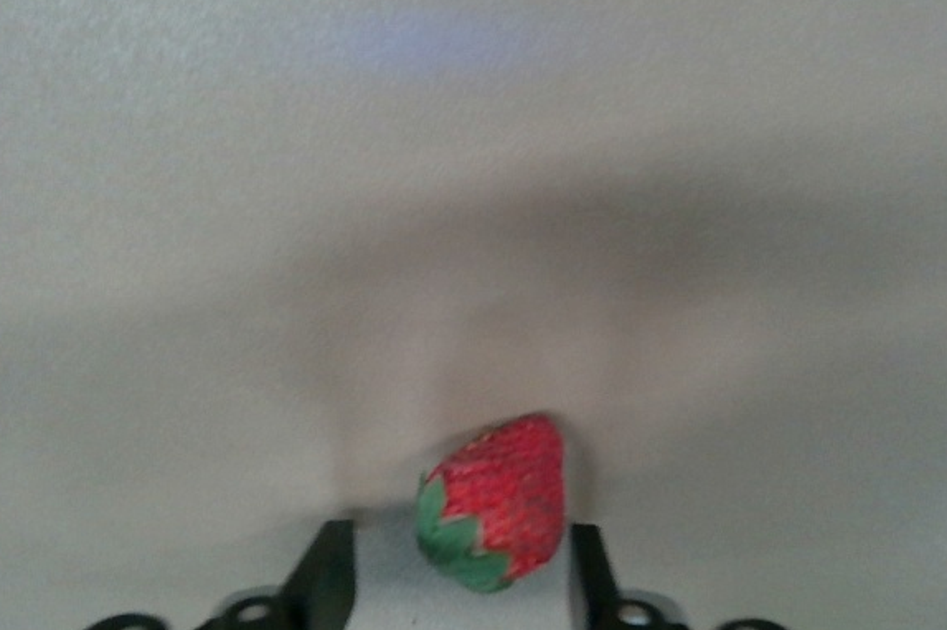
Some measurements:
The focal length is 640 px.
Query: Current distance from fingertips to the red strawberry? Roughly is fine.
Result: around 4 cm
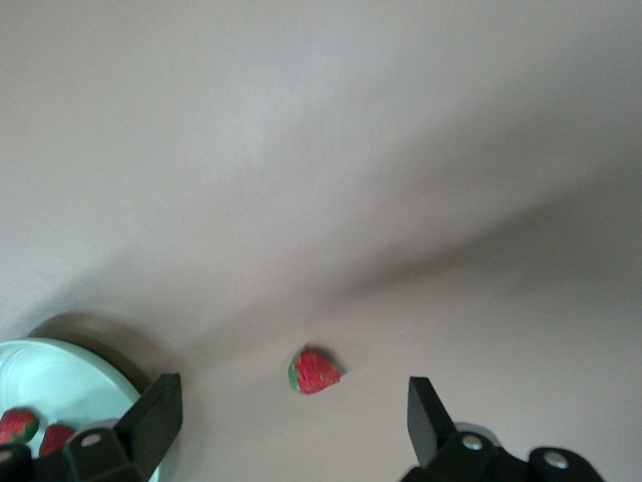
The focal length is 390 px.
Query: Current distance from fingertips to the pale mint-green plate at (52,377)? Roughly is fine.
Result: around 33 cm
